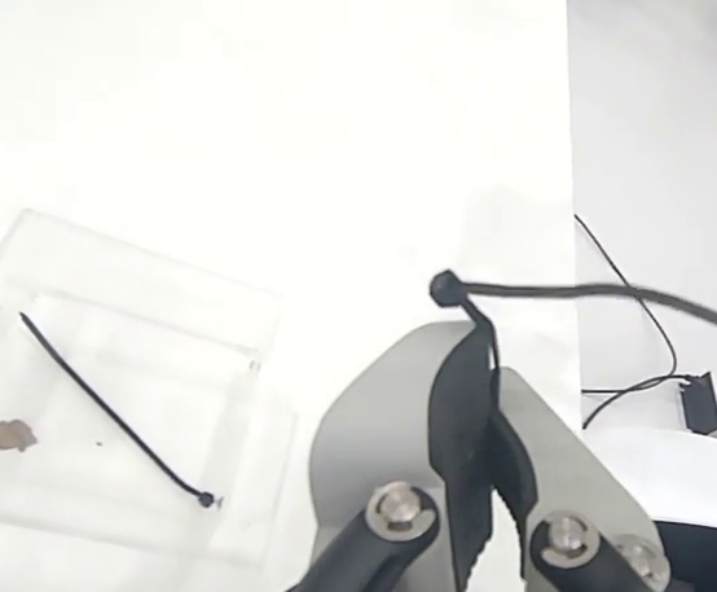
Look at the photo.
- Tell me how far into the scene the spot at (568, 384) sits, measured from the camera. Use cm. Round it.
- It's about 33 cm away.
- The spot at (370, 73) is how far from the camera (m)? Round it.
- It's roughly 0.42 m from the lens.
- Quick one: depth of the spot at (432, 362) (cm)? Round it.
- 11 cm.
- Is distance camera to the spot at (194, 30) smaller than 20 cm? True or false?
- false
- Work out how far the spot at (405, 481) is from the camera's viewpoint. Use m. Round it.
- The spot at (405, 481) sits about 0.10 m away.
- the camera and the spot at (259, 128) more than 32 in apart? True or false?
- false
